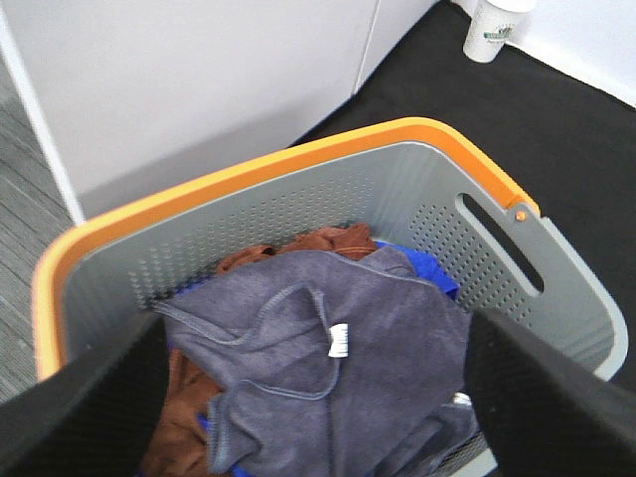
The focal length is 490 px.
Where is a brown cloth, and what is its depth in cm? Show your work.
Location: (352, 242)
Endpoints: (226, 257), (371, 240)
Size in pixels = √((371 − 226)² + (257 − 240)²) = 146 px
Actual size ≈ 15.6 cm
Depth = focal length × actual size / size in pixels = 490 × 15.6 / 146 = 52.4 cm
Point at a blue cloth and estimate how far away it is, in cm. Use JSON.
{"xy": [424, 263], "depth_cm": 53.9}
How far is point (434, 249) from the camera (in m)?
0.54
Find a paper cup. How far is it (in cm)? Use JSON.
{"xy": [495, 19], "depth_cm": 79.8}
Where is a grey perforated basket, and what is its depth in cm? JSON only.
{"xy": [392, 176], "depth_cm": 51.1}
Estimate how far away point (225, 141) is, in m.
0.52
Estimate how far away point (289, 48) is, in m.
0.50
